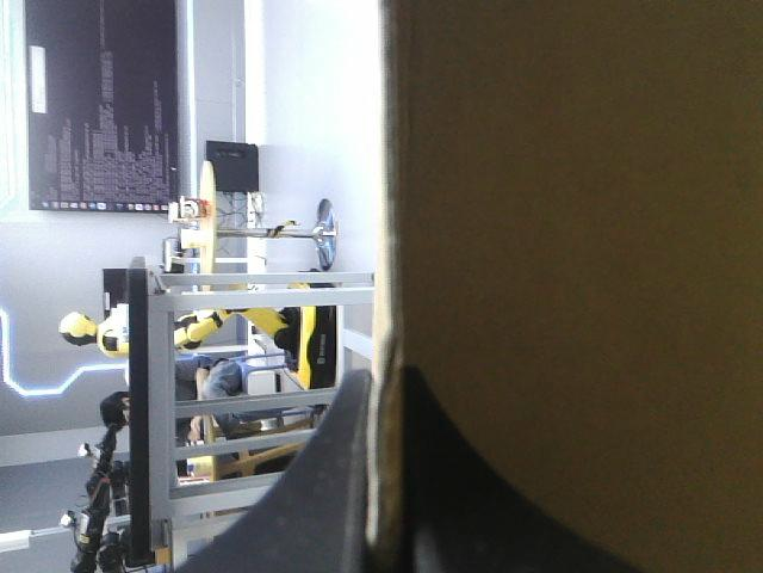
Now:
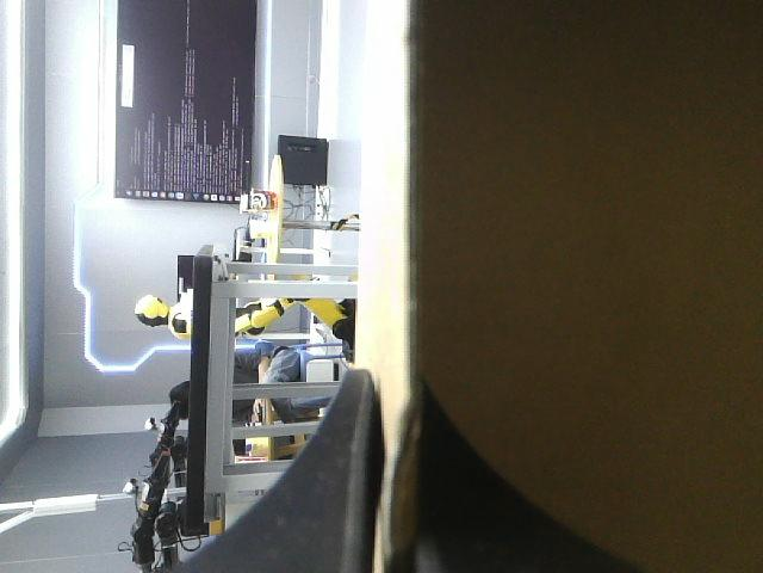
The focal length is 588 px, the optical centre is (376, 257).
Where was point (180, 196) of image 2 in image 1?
[102, 206]
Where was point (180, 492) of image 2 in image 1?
[121, 521]
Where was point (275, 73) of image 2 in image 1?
[200, 76]
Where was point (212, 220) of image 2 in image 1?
[139, 231]
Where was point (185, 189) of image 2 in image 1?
[107, 199]
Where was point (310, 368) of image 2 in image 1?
[251, 380]
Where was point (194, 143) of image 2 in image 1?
[115, 151]
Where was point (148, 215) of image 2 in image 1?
[68, 227]
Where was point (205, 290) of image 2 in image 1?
[141, 304]
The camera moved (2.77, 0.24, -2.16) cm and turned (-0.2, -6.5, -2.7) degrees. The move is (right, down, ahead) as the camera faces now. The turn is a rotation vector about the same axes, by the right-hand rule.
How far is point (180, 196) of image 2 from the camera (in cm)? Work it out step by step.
Same point in image 1: (102, 206)
Lens distortion: small
Without the rotation = (102, 206) rotated by (0.2, 6.5, 2.7) degrees = (182, 195)
Disparity in x = 182 - 180 = 2 px, too small to triangulate
Depth ~ 379.9 cm
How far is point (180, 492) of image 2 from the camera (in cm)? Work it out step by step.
Same point in image 1: (121, 521)
Lens distortion: small
Without the rotation = (121, 521) rotated by (0.2, 6.5, 2.7) degrees = (186, 497)
Disparity in x = 186 - 180 = 6 px, too small to triangulate
Depth ~ 167.4 cm
